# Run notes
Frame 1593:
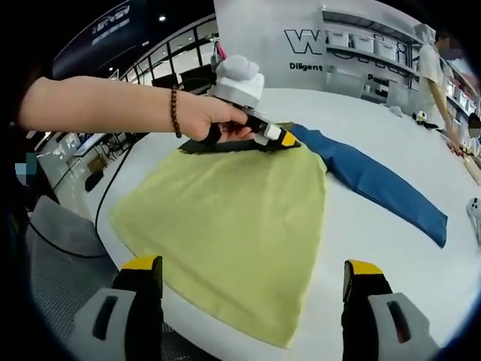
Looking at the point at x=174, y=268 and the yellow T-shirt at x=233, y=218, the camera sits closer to the point at x=174, y=268.
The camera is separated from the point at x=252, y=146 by 32 centimeters.
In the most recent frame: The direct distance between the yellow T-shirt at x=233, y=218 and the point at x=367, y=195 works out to 20 centimeters.
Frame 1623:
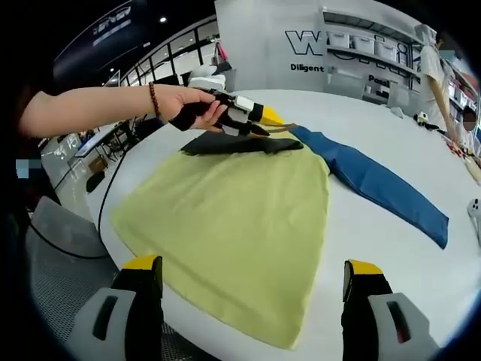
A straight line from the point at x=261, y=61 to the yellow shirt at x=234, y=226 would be 282 centimeters long.
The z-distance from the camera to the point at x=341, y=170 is 23 centimeters.
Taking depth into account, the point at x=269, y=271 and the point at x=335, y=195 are 14 centimeters apart.
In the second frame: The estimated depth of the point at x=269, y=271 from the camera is 15 centimeters.
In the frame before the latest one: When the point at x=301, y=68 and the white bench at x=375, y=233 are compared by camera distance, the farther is the point at x=301, y=68.
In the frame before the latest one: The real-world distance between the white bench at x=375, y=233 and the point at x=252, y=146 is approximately 28 centimeters.
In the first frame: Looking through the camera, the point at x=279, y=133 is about 25 centimeters away.
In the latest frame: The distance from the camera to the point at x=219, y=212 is 21 centimeters.
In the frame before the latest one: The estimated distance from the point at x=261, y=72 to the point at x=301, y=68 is 67 centimeters.
